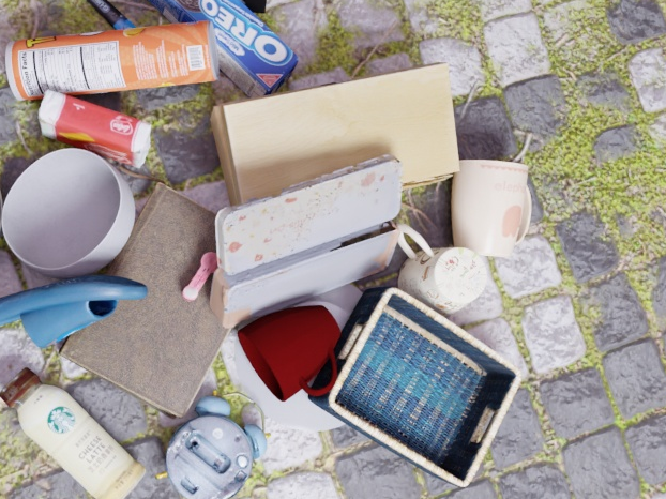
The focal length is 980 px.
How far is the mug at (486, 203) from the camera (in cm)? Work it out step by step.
Edges: (492, 160), (492, 257)
Actual span ≈ 11.0 cm
Apparent span = 257 - 160 = 97 px
Depth = focal length * actual span / apparent span = 980 * 11.0 / 97 = 111.1 cm
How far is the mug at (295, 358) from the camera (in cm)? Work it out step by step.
Edges: (237, 333), (341, 333)
Actual span ≈ 10.6 cm
Apparent span = 341 - 237 = 104 px
Depth = focal length * actual span / apparent span = 980 * 10.6 / 104 = 99.9 cm
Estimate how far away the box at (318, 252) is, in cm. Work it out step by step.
Edges: (213, 276), (399, 212)
Actual span ≈ 20.2 cm
Apparent span = sqrt((399 - 213)^2 + (276 - 212)^2) = 197 px
Depth = focal length * actual span / apparent span = 980 * 20.2 / 197 = 100.5 cm
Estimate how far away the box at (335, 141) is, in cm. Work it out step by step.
Edges: (220, 164), (455, 119)
Actual span ≈ 25.8 cm
Apparent span = sqrt((455 - 220)^2 + (164 - 119)^2) = 239 px
Depth = focal length * actual span / apparent span = 980 * 25.8 / 239 = 105.8 cm
